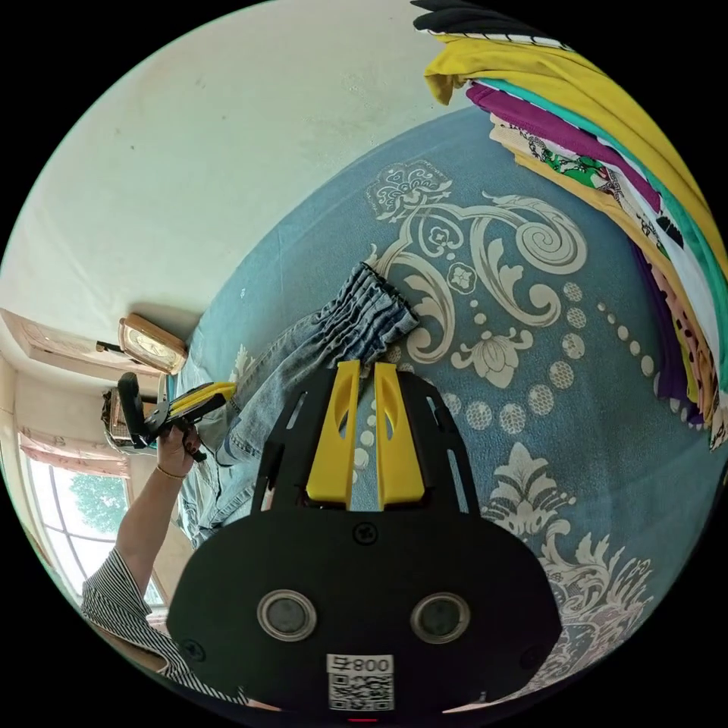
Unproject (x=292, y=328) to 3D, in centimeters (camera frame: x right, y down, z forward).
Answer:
(-10.0, -5.7, 27.8)

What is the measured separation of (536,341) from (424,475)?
0.134 metres

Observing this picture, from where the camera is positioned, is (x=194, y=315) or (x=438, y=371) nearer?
(x=438, y=371)

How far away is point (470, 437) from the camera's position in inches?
5.67

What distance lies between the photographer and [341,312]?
0.220 m

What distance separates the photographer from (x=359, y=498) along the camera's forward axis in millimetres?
188

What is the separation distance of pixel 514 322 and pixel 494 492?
12.7 centimetres

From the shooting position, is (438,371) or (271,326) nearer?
(438,371)

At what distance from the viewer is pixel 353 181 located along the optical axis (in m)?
0.272

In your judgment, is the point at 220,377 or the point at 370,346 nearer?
the point at 370,346

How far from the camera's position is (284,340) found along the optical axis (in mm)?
281

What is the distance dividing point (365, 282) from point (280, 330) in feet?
0.538

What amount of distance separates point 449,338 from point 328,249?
0.214 metres

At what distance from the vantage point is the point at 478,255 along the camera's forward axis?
0.518 ft

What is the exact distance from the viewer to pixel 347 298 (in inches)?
8.57

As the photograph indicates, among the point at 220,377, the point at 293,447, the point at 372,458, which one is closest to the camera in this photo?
the point at 293,447

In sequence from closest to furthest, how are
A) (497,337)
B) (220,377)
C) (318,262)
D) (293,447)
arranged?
1. (293,447)
2. (497,337)
3. (318,262)
4. (220,377)

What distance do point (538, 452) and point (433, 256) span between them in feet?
0.618

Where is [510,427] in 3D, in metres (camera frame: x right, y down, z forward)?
(0.103, 0.040, 0.128)

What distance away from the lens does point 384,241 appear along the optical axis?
0.218m

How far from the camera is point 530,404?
12.3cm

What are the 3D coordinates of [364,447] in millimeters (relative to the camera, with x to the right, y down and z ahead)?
(-1, 73, 194)

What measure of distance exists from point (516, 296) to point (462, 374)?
0.251 feet
